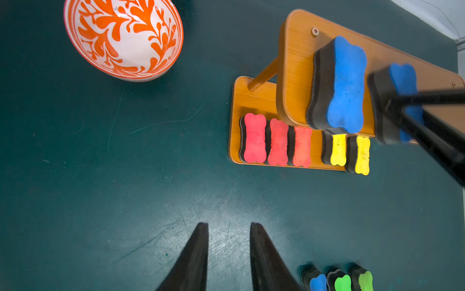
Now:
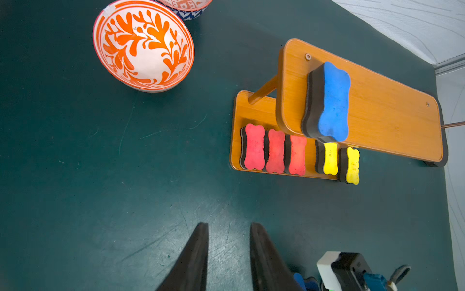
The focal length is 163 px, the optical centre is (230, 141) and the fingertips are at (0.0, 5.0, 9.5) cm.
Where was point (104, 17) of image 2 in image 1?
out of view
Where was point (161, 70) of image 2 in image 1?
[149, 56]
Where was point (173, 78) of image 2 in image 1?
[162, 65]
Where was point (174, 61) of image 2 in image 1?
[163, 46]
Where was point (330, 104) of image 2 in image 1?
[342, 89]
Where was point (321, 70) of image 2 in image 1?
[331, 47]
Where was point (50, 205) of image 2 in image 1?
[38, 206]
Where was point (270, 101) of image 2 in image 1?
[271, 88]
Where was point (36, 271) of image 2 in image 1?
[30, 274]
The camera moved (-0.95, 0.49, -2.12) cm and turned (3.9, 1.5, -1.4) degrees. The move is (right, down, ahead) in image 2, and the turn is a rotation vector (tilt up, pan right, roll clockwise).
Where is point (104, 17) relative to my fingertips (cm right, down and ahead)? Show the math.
Same point in image 1: out of view, so can't triangulate
Estimated depth ≈ 19.0 cm
Right of the camera ≈ -14.6 cm
Down from the camera ≈ -13.5 cm
Offset = (right, down, depth) - fingertips = (-14.6, -13.5, 19.0) - (0.0, 5.0, 9.5) = (-14.6, -18.5, 9.5) cm
Between the fingers? no
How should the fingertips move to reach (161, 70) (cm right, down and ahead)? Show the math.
Same point in image 1: (149, 56)
Lens distortion: small
Corrected for the turn = (149, 56) rotated by (-3.9, -1.5, 1.4) degrees = (148, 67)
Disparity in x = 148 - 161 = -13 px
Pixels from centre = 148 - 230 = -82 px
Depth = (focal length * move right - pixels from centre * move ahead) / disparity = (163 * (-0.95) - (-82) * (-2.12)) / (-13) = (-154.85 - 173.84) / (-13) = -328.69 / (-13) = 25.3 cm
Right of the camera ≈ -10.6 cm
Down from the camera ≈ -10.2 cm
Offset = (right, down, depth) - fingertips = (-10.6, -10.2, 25.3) - (0.0, 5.0, 9.5) = (-10.6, -15.2, 15.8) cm
Between the fingers? no
